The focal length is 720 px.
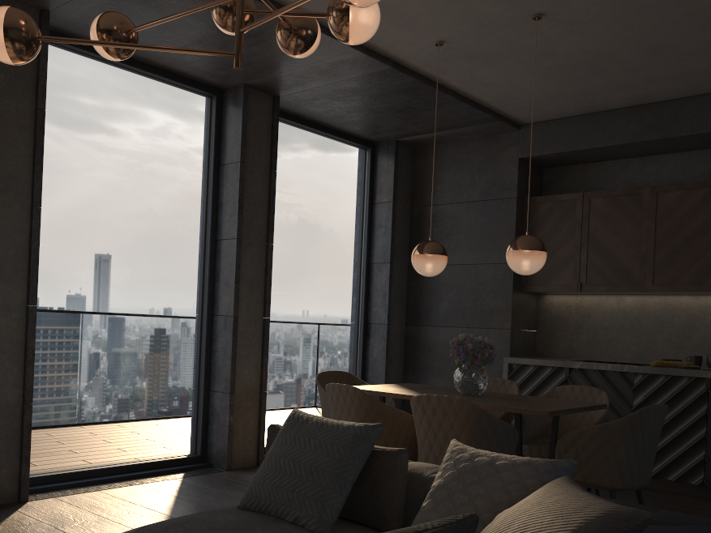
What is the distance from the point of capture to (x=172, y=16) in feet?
9.30

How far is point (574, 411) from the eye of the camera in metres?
3.87

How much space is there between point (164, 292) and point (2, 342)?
1.36 m

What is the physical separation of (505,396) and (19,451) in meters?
3.00

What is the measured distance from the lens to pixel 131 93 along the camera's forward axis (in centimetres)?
528

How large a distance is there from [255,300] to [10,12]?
11.4 feet

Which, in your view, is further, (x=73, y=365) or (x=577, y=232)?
(x=577, y=232)

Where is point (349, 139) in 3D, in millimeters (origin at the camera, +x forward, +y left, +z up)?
(6994, 54, 1208)

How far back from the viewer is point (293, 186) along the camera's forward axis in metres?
6.47

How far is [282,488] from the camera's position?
2.77 m

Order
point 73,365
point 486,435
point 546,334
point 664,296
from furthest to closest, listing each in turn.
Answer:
point 546,334 > point 664,296 > point 73,365 > point 486,435

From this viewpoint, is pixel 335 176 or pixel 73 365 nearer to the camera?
pixel 73 365

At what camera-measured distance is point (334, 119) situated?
257 inches

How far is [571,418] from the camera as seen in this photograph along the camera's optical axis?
15.5 ft

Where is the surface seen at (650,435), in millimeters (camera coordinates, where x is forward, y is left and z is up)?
(3585, -1505, -860)

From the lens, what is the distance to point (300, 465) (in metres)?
2.79

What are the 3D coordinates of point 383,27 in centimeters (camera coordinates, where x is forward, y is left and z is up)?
(466, -18, 150)

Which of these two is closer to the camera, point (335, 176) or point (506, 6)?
point (506, 6)

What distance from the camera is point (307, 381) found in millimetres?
6536

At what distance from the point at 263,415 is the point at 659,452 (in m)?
3.11

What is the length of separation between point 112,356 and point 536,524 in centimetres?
381

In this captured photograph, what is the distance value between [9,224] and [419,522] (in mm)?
3162

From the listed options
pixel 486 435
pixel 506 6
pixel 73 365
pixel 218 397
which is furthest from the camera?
pixel 218 397
